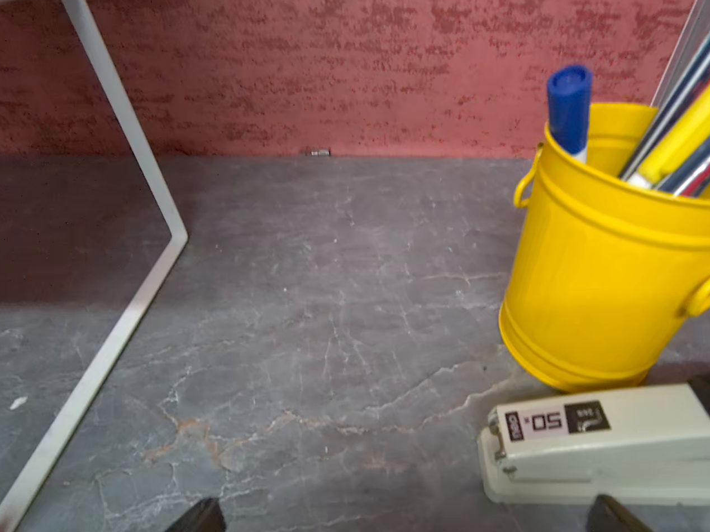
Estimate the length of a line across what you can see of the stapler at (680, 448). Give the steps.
True span: about 5.4 cm
Edges: (678, 384), (683, 503)
Span in the image = sqrt((683 - 678)^2 + (503 - 384)^2) = 119 px
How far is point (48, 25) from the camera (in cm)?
35.3
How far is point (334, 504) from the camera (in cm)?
17.1
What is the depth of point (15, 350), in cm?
22.5
